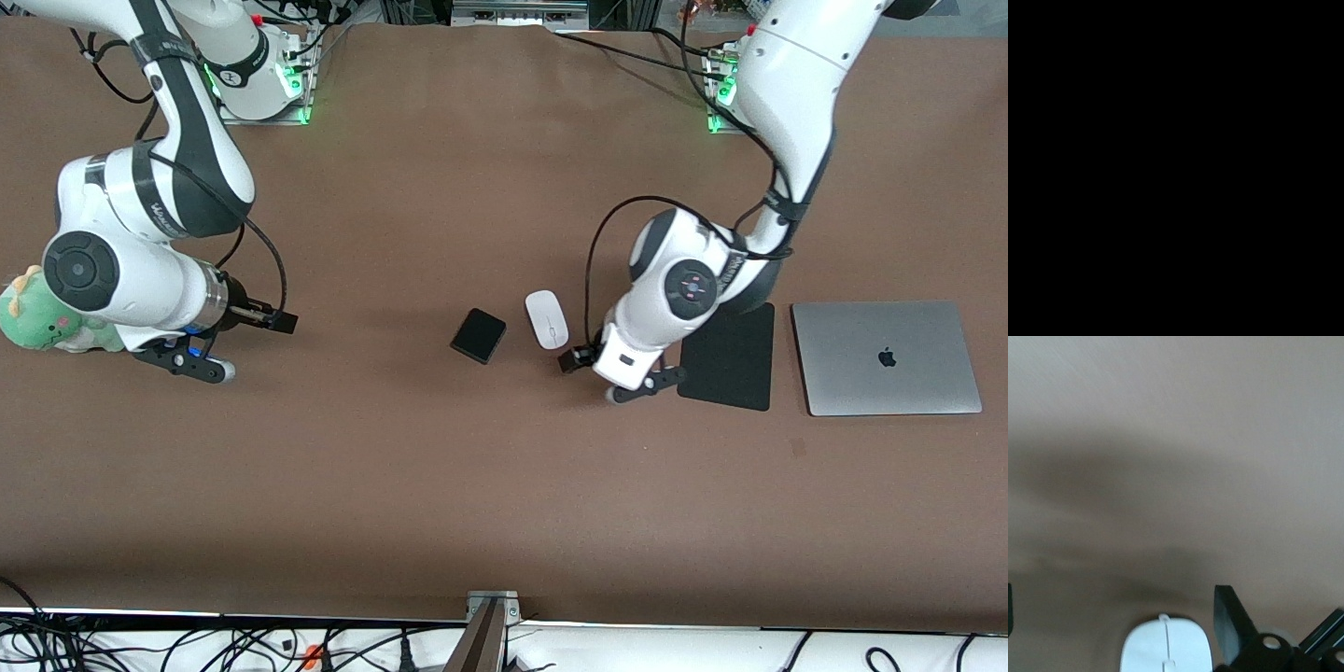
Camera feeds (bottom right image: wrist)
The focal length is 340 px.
Seen from the gripper's frame, the fingertips reach the mouse near (1165, 645) by moving 2.9 cm to the right, 5.6 cm down and 4.4 cm forward.
